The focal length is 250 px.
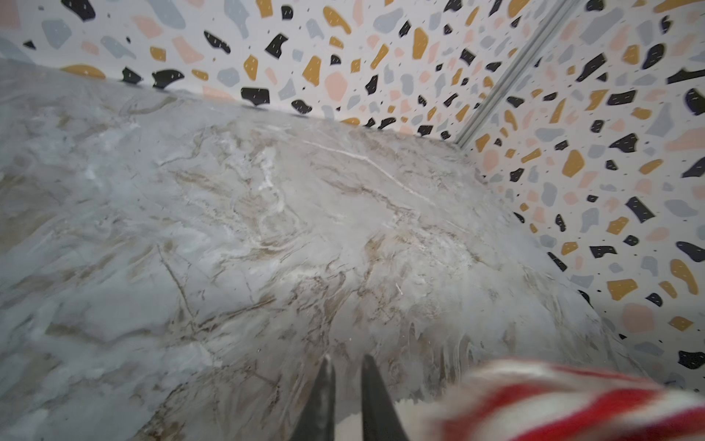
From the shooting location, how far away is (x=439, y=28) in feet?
1.79

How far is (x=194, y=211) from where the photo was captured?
1.022ft

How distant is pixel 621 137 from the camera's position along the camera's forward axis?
22.01 inches

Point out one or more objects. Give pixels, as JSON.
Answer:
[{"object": "sweater", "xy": [553, 401]}]

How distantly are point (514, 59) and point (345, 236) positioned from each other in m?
0.71

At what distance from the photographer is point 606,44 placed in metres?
0.57

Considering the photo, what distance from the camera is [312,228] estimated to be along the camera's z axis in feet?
1.21

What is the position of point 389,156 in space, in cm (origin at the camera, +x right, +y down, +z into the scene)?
(9.9, -16.9, 58.7)

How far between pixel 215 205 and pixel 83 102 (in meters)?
0.23

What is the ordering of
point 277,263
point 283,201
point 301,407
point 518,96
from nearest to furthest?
point 301,407
point 277,263
point 283,201
point 518,96

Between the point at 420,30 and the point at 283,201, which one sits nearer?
the point at 283,201

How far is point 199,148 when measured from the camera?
1.228 ft

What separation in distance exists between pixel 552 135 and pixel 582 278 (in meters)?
0.35

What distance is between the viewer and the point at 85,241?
0.25m

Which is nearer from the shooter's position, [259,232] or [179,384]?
[179,384]

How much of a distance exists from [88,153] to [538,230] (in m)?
0.94

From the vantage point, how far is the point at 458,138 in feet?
2.75

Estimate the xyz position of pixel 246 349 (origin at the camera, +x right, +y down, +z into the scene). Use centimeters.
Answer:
(-10.1, 10.9, 24.8)
